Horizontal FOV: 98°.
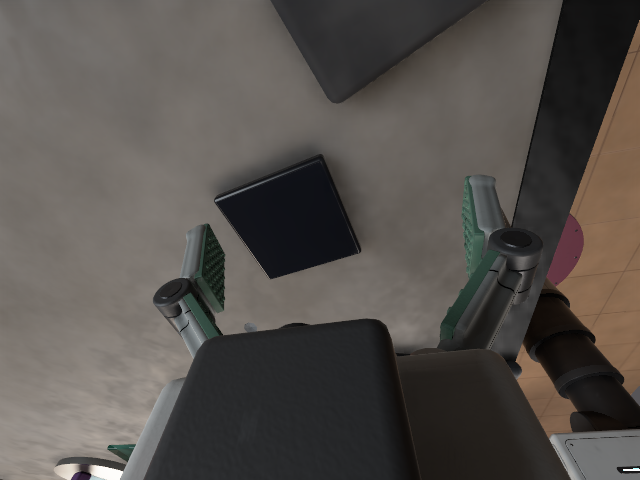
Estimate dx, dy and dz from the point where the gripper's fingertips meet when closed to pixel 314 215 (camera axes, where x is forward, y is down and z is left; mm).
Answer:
(56, -7, 11)

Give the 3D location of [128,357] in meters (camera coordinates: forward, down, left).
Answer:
(0.357, 0.150, 0.245)

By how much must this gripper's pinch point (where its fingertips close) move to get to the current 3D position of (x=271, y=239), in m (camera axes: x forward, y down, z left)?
(0.071, 0.011, 0.047)

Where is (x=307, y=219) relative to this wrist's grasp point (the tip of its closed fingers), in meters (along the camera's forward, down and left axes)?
(0.058, -0.004, 0.017)

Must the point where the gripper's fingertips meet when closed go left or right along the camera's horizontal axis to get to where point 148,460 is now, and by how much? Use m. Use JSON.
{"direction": "left", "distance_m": 0.039}

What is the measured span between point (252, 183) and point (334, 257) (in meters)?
0.090

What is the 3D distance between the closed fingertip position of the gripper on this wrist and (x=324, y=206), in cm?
5.3

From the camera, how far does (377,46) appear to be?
14.6cm

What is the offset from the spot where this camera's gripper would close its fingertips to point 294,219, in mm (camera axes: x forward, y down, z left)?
(59, -4, 27)

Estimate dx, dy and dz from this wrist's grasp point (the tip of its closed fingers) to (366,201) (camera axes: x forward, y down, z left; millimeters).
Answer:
(59, -18, -29)

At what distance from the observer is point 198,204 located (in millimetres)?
222

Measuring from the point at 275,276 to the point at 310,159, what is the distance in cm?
11.3

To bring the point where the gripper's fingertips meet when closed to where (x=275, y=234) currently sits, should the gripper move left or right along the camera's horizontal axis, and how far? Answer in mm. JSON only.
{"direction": "left", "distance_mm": 43}

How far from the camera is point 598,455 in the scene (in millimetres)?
408

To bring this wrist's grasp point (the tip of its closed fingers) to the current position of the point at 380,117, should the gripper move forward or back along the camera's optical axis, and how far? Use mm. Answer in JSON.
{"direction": "forward", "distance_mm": 23}

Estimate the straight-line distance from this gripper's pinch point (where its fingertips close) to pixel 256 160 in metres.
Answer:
0.081

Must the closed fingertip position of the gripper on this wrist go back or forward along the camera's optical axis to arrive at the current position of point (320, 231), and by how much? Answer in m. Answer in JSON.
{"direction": "forward", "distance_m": 0.065}

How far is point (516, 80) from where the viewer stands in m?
0.167

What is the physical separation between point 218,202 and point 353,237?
108 millimetres

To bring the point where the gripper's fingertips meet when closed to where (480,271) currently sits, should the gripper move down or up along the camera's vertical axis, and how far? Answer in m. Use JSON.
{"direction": "down", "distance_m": 0.022}
